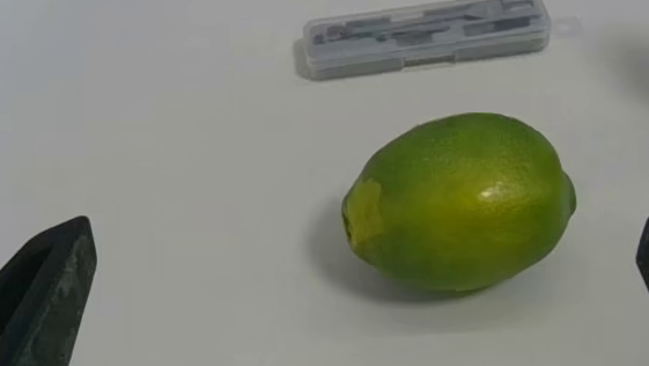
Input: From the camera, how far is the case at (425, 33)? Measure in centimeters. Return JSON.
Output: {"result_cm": 38.5}
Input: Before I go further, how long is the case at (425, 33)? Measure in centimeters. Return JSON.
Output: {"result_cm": 13.1}
